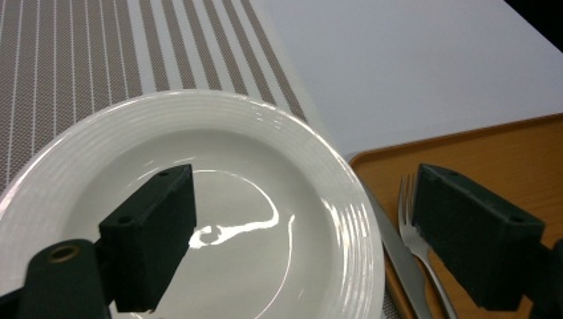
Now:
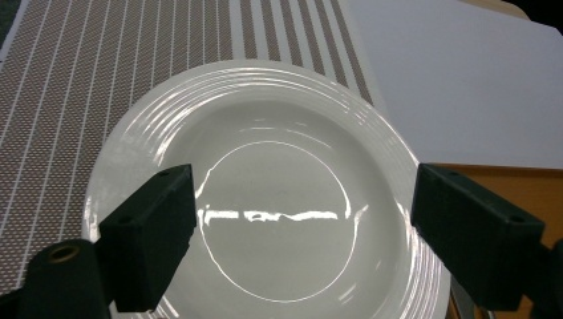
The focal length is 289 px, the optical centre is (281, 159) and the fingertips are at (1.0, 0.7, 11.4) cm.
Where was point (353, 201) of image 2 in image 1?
[283, 211]
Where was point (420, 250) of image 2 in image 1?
[351, 250]
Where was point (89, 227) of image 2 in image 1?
out of view
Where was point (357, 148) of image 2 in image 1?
[278, 157]
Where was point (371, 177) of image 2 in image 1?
[296, 183]
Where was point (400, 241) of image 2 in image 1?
[331, 243]
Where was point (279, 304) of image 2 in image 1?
out of view
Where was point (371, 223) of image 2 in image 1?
[303, 230]
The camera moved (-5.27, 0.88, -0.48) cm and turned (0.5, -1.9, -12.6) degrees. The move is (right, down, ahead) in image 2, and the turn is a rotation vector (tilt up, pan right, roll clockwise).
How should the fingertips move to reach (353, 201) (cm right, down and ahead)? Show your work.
Match in image 1: (283, 211)
Lens distortion: small
Without the rotation = (283, 211) rotated by (-0.5, 1.9, 12.6) degrees = (281, 214)
Parallax in x = 281 − 353 = -72 px
Pixels from centre = 281 − 281 = 0 px
Depth = (focal length × move right − pixels from centre × move ahead) ÷ parallax = (289 × (-5.27) − 0 × (-0.48)) ÷ (-72) = (-1523.03 − 0) ÷ (-72) = -1523.03 ÷ (-72) = 21.2 cm
Right of the camera = (x − centre x) × depth ÷ focal length = (353 − 281) × 21.2 ÷ 289 = 5.3 cm
Down from the camera = (y − centre y) × depth ÷ focal length = (201 − 159) × 21.2 ÷ 289 = 3.1 cm
Offset = (right, down, depth) − fingertips = (5.3, 3.1, 21.2) − (1.0, 0.7, 11.4) = (4.3, 2.4, 9.8) cm
If I closed now, would that point be between the fingertips? no
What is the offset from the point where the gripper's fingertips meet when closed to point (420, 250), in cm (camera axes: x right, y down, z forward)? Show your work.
Match in image 1: (351, 250)
Lens distortion: small
Without the rotation = (351, 250) rotated by (-0.5, 1.9, 12.6) degrees = (339, 268)
Parallax in x = 339 − 420 = -81 px
Pixels from centre = 339 − 281 = 58 px
Depth = (focal length × move right − pixels from centre × move ahead) ÷ parallax = (289 × (-5.27) − 58 × (-0.48)) ÷ (-81) = (-1523.03 − (-27.84)) ÷ (-81) = -1495.19 ÷ (-81) = 18.5 cm
Right of the camera = (x − centre x) × depth ÷ focal length = (420 − 281) × 18.5 ÷ 289 = 8.9 cm
Down from the camera = (y − centre y) × depth ÷ focal length = (250 − 159) × 18.5 ÷ 289 = 5.8 cm
Offset = (right, down, depth) − fingertips = (8.9, 5.8, 18.5) − (1.0, 0.7, 11.4) = (7.9, 5.1, 7.1) cm
If I closed now, would that point be between the fingertips? no
